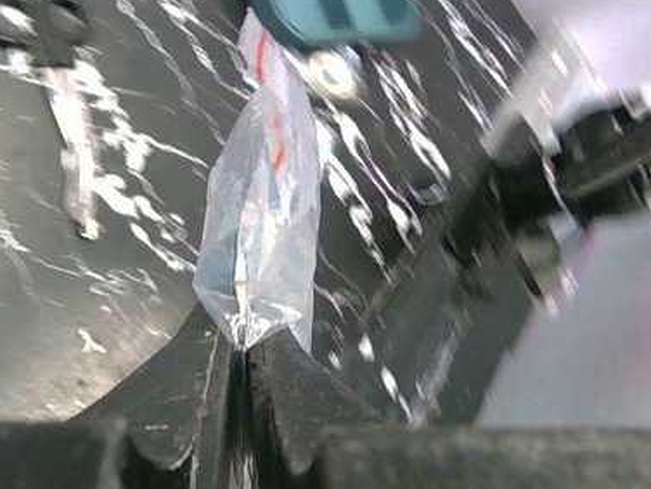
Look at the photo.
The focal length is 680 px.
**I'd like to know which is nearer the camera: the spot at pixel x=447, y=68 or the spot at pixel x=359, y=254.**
the spot at pixel x=359, y=254

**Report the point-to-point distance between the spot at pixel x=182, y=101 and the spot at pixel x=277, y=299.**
around 32.5 cm

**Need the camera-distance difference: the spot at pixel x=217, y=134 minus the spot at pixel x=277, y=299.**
around 31.1 cm

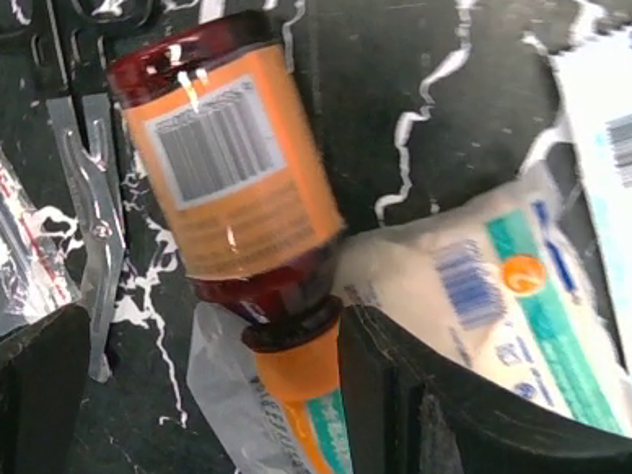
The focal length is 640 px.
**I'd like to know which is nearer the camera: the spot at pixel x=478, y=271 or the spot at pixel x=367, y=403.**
the spot at pixel x=367, y=403

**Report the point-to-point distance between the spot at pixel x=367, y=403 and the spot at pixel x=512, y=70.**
around 10.0 cm

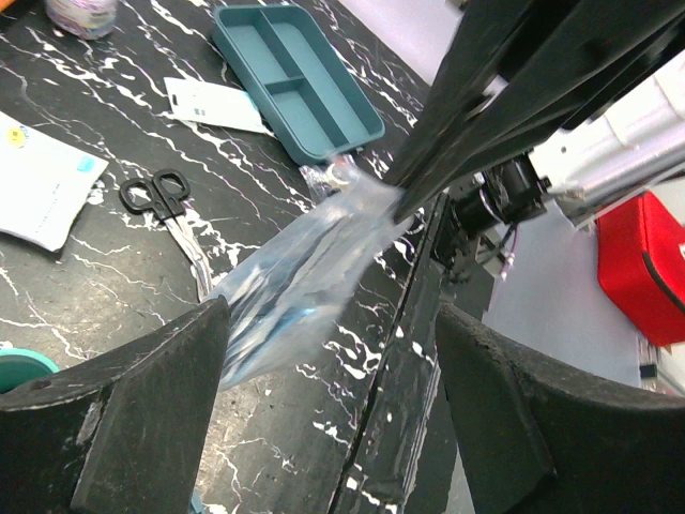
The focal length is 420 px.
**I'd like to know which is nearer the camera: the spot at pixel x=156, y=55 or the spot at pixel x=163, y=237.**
the spot at pixel x=163, y=237

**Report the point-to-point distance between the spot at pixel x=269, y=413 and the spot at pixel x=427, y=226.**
around 33.3 cm

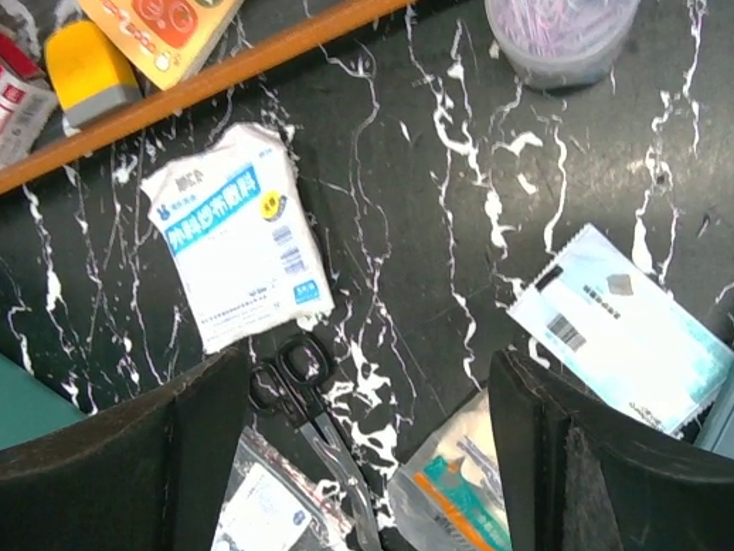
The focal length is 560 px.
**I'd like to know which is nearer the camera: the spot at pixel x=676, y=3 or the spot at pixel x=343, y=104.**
the spot at pixel x=676, y=3

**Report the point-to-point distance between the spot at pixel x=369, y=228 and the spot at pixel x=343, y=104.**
around 6.8 cm

